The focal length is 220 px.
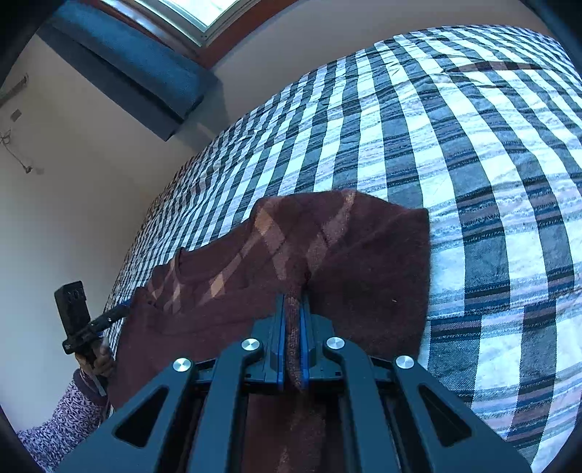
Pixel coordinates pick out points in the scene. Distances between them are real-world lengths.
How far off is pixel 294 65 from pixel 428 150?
0.55 metres

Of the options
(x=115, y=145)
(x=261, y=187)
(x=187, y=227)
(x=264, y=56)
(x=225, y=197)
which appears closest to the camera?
(x=261, y=187)

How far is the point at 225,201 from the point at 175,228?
0.656 feet

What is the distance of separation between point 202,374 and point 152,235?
627 millimetres

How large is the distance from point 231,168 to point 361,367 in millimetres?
358

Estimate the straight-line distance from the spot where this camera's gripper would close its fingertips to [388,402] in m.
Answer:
0.08

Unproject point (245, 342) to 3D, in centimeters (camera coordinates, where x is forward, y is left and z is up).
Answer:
(8.0, 1.9, -3.9)

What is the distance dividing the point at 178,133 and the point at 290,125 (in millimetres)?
691

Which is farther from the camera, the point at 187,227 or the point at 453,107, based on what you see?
the point at 187,227

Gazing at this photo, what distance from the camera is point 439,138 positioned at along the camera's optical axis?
118mm

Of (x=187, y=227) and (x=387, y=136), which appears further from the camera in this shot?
(x=187, y=227)

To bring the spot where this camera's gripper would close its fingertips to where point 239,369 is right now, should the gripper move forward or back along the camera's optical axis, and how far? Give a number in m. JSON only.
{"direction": "back", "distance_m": 0.064}

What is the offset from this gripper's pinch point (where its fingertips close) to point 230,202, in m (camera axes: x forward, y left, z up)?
(0.157, 0.086, 0.092)

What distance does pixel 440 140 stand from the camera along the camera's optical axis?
0.383ft

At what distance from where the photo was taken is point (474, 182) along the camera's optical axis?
0.09 m

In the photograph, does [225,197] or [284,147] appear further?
[225,197]

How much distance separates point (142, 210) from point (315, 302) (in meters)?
1.25

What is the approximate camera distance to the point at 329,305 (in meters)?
0.13

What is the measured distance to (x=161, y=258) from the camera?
0.39 metres

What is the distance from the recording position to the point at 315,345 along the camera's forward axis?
83 mm

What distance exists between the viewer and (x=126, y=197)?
948mm

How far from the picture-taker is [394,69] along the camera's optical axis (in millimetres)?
193

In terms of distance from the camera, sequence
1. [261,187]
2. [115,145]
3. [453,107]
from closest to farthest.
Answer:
[453,107] < [261,187] < [115,145]

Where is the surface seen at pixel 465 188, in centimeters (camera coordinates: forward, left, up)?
(9.4, -9.6, 3.1)

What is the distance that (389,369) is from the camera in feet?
0.22

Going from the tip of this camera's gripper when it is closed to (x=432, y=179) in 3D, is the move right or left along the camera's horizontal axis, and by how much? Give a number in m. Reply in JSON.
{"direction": "right", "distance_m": 0.083}

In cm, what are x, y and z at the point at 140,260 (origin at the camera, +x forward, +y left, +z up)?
(54.5, 45.4, -4.9)
